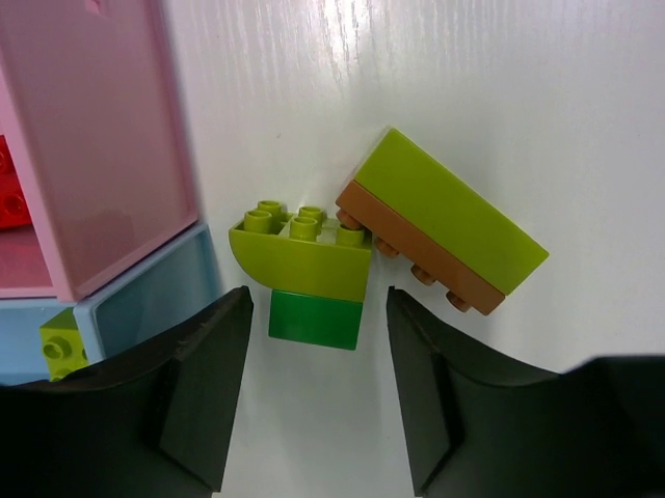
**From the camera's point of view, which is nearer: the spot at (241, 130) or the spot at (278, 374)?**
The spot at (241, 130).

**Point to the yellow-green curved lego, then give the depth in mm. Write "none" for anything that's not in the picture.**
(302, 260), 134mm

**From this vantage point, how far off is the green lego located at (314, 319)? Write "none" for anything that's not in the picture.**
141mm.

